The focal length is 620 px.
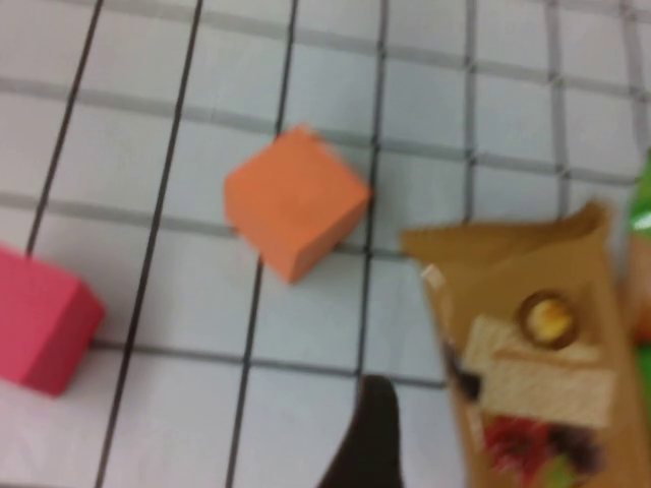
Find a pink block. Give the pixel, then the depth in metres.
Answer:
[41,320], 0.170 metres

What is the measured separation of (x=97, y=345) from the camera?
20.2cm

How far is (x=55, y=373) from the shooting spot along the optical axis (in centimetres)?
18.3

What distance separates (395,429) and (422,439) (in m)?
0.124

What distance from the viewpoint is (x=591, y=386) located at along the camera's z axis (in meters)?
0.197

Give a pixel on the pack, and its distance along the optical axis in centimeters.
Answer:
(529,376), 19.9 centimeters

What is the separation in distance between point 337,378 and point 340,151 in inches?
3.45

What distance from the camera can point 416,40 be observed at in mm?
262

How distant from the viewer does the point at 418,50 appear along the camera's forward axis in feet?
0.856

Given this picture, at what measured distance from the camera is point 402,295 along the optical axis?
22.5cm

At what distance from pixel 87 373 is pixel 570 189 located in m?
0.193

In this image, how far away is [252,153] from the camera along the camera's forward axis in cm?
23.3

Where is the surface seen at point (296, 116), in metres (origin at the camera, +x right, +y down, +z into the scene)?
(-0.011, -0.055, 0.241)

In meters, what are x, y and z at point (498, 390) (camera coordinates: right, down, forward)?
(0.057, 0.043, 0.200)

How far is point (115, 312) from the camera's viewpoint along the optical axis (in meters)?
0.206

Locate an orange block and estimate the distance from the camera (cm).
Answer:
(295, 198), 19.6 cm

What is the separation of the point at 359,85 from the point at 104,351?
14.1 centimetres
